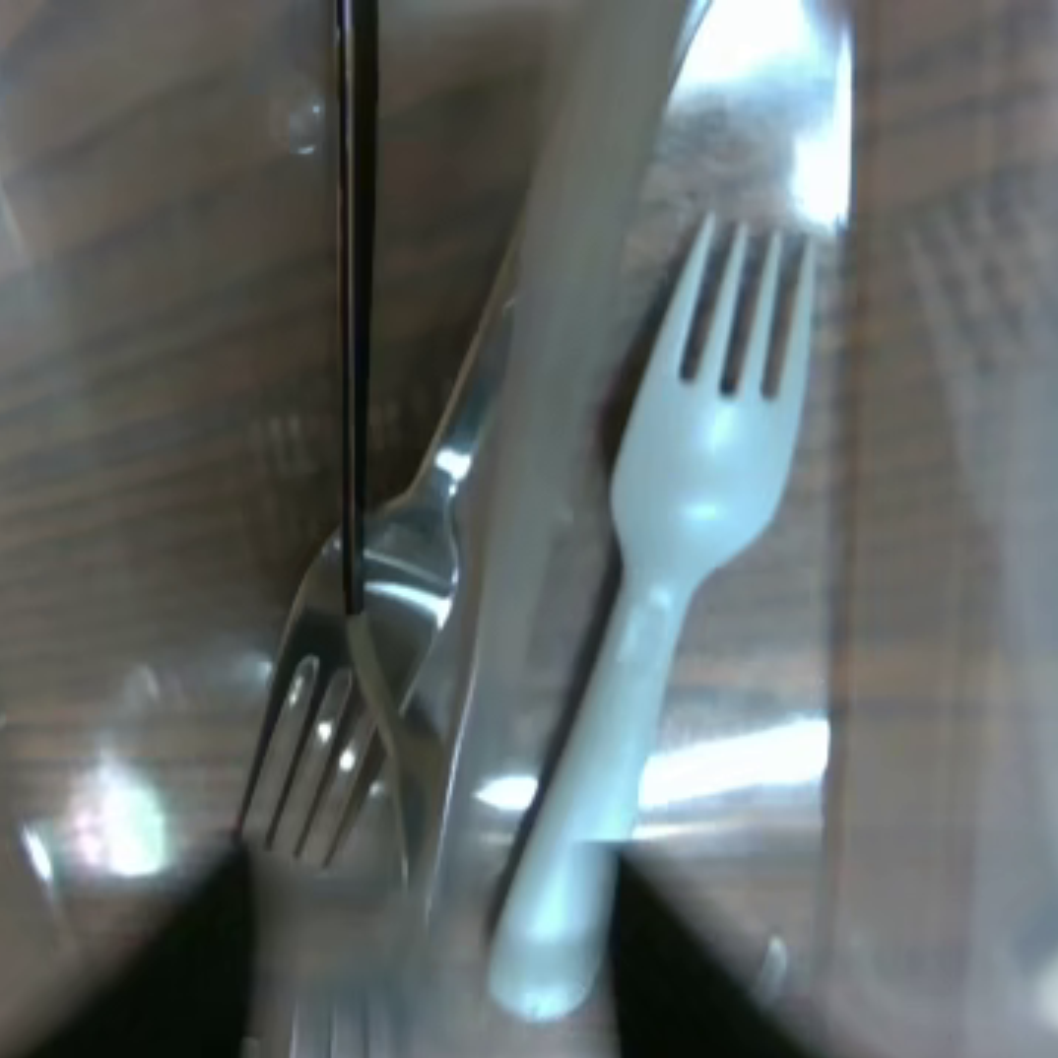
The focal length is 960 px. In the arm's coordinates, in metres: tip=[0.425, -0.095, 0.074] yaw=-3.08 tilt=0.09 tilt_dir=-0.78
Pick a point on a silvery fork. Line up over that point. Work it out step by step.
Silvery fork: pixel (370, 636)
Spot straight below the gripper: (458, 557)
Error right in the picture ≈ -0.016 m
Error up in the picture ≈ -0.016 m
Picture right, in the arm's axes = (cos(yaw), sin(yaw)) = (cos(-3.08), sin(-3.08)) = (-0.998, -0.062)
Picture up, in the arm's axes = (-sin(yaw), cos(yaw)) = (0.062, -0.998)
Move = error right × picture right + error up × picture up = -0.016 × (-0.998, -0.062) + (-0.016) × (0.062, -0.998) = (0.015, 0.017) m
Target = tip + move = (0.425, -0.095) + (0.015, 0.017) = (0.440, -0.078) m
Length of the move = √(0.015² + 0.017²) = 0.023 m
Lined up before moving (within 0.02 m)? 0.023 ≥ 0.02, so no
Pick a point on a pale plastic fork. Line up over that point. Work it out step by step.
Pale plastic fork: pixel (669, 565)
Spot straight below the gripper: (458, 557)
Error right in the picture ≈ 0.034 m
Error up in the picture ≈ 0.004 m
Picture right, in the arm's axes = (cos(yaw), sin(yaw)) = (cos(-3.08), sin(-3.08)) = (-0.998, -0.062)
Picture up, in the arm's axes = (-sin(yaw), cos(yaw)) = (0.062, -0.998)
Move = error right × picture right + error up × picture up = 0.034 × (-0.998, -0.062) + 0.004 × (0.062, -0.998) = (-0.034, -0.006) m
Target = tip + move = (0.425, -0.095) + (-0.034, -0.006) = (0.391, -0.101) m
Length of the move = √((-0.034)² + (-0.006)²) = 0.035 m
Lined up before moving (within 0.02 m)? 0.035 ≥ 0.02, so no
